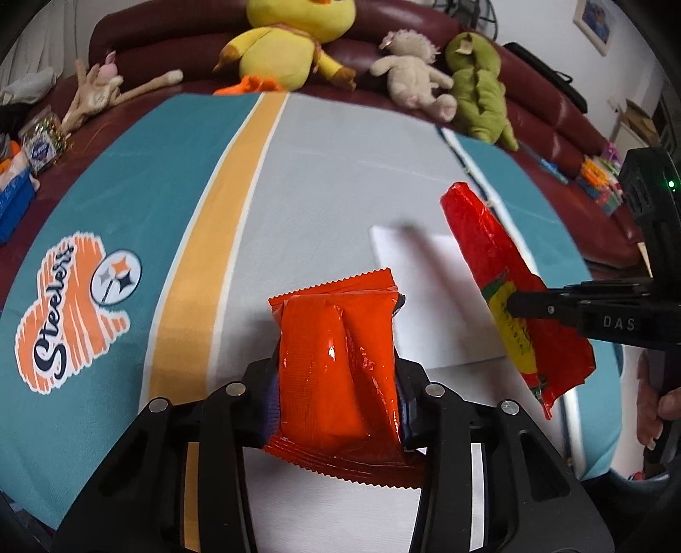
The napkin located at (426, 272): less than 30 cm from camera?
yes
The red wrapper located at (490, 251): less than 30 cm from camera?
yes
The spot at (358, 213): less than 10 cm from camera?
no
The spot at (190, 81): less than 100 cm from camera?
yes
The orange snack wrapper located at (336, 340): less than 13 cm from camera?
yes
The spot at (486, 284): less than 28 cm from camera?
yes
